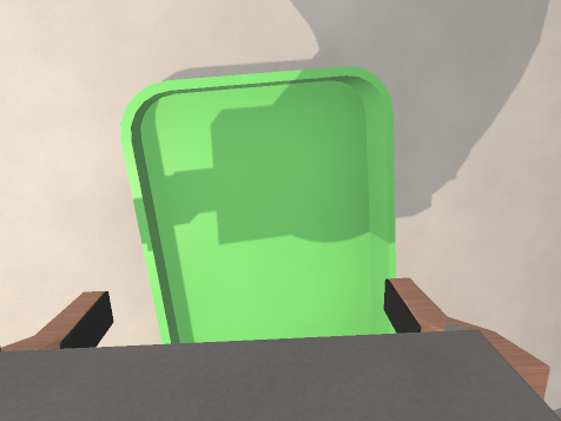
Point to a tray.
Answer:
[265,203]

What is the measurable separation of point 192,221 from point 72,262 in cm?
6.6

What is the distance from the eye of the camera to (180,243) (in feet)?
0.606

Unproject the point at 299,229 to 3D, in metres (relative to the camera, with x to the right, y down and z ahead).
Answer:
(0.012, 0.011, 0.197)

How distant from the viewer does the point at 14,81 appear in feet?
0.495

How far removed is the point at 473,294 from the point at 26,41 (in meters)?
0.301

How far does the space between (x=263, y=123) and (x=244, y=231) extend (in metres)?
0.061

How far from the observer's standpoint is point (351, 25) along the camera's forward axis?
0.175m

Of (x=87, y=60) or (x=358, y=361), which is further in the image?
(x=87, y=60)

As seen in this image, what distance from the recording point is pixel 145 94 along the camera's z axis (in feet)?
0.462

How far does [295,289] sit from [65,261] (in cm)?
12.8

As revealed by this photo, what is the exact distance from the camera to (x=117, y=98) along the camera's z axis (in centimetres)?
16.1

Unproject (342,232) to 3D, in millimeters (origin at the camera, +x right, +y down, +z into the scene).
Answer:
(38, 13, 203)

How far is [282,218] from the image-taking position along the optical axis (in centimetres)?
19.3

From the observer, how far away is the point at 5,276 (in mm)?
174

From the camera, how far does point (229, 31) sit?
163 mm
